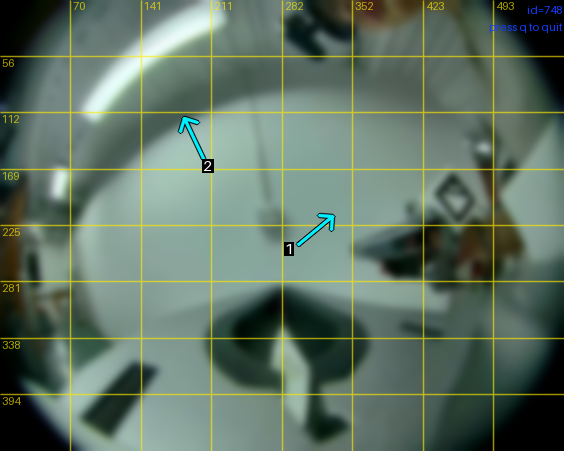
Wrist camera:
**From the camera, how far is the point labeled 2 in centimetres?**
71.9 cm.

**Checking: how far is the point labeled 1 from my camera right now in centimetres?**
54.2 cm.

